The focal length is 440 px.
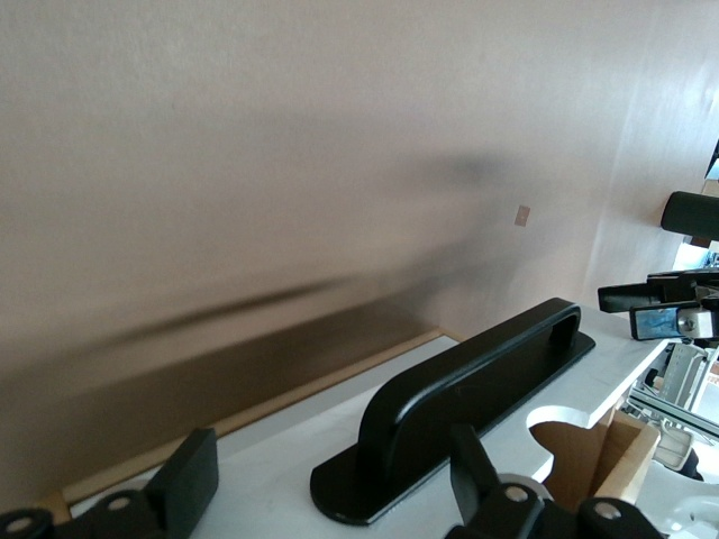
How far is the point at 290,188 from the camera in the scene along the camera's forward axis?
279 mm

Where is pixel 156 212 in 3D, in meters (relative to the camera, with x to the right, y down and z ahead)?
(-0.108, -0.032, 0.226)

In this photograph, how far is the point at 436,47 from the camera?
1.092 ft

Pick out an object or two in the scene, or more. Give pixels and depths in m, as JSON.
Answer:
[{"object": "panel", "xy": [257, 460], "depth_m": 0.177}]

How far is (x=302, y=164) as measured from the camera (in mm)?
280

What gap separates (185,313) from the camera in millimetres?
254

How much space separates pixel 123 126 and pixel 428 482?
8.22 inches

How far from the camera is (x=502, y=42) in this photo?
38.9 centimetres

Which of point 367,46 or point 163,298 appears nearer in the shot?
point 163,298

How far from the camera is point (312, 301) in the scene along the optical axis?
12.71 inches

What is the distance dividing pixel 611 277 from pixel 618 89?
1.348ft

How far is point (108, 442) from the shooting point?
24.5 centimetres

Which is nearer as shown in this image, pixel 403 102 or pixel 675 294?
pixel 403 102

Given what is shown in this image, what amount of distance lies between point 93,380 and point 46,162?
0.370 ft

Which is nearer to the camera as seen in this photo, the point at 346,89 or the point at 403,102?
the point at 346,89

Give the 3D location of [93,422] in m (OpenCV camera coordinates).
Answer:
(-0.147, 0.081, 0.235)

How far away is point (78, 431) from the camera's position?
0.757 feet

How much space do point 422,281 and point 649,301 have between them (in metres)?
0.202
